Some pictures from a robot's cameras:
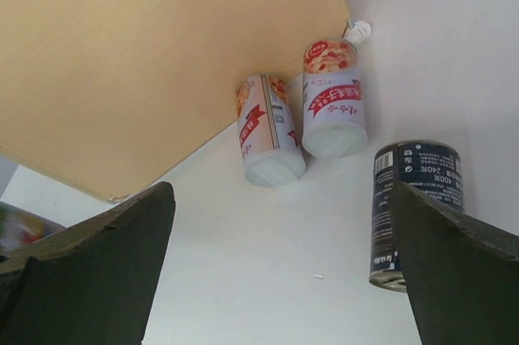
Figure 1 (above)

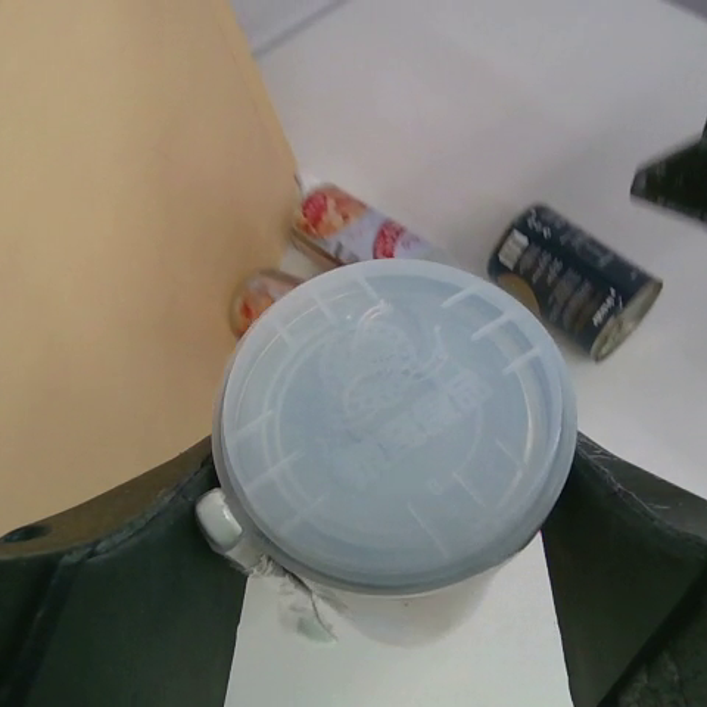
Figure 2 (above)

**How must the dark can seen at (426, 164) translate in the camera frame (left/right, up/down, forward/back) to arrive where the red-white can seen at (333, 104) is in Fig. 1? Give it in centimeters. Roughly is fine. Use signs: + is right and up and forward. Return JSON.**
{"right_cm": -6, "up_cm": 6, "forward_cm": 8}

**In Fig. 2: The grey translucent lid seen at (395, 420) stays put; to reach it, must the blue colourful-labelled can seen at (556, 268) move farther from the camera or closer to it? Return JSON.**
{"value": "closer"}

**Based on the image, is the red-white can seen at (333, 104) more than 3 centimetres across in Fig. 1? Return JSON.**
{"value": true}

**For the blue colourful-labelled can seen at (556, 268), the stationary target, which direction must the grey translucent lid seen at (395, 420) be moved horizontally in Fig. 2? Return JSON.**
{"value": "right"}

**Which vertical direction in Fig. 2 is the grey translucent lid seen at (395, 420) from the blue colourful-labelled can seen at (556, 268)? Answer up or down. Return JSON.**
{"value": "down"}

